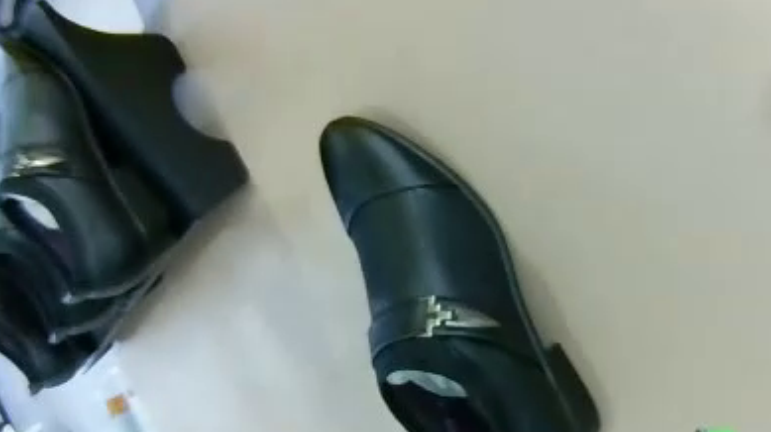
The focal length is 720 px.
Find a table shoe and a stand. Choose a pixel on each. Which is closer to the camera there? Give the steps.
Table shoe: at (450, 310), depth ≈ 40.2 cm
Stand: at (171, 123), depth ≈ 54.5 cm
Compare the depths: 40.2 < 54.5
Closer to the camera: table shoe
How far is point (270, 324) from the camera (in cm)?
62.8
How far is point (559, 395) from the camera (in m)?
0.42
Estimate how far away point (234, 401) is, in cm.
71.3
